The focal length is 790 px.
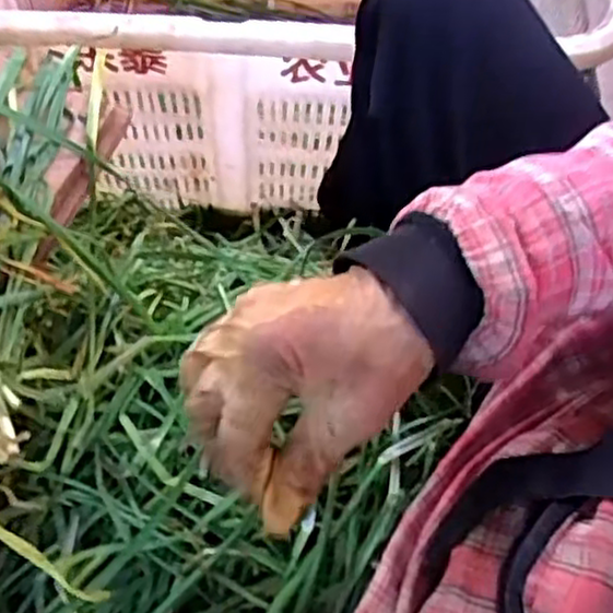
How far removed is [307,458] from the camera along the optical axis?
0.333 metres

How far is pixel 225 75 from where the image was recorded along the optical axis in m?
0.672

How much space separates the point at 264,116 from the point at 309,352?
461 mm

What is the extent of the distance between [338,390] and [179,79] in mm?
448

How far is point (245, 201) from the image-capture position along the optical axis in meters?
0.860

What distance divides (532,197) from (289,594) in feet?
1.044

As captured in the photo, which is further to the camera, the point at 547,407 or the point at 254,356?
the point at 547,407

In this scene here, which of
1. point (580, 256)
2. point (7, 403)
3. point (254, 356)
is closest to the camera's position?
point (254, 356)

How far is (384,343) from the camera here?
0.320m

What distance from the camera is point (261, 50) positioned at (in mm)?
610

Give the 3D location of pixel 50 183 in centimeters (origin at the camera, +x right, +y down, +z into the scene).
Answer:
(-16.7, -8.0, 49.3)

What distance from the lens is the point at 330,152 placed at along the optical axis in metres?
0.775

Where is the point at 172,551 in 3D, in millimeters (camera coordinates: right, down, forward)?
(-88, 153, 525)

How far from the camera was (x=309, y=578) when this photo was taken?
1.763 ft

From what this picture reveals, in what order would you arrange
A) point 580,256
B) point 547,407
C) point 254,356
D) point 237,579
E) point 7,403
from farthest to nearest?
1. point 237,579
2. point 547,407
3. point 7,403
4. point 580,256
5. point 254,356

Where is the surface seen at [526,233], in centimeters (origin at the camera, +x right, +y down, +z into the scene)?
(9.0, -3.2, 33.8)

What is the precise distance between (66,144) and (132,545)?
262mm

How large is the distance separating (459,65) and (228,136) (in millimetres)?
294

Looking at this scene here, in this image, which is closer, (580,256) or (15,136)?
(580,256)

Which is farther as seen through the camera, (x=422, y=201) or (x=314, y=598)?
(x=314, y=598)

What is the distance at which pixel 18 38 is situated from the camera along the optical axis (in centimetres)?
60.4

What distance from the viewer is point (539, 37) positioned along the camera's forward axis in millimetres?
520

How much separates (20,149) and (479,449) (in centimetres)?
33.6
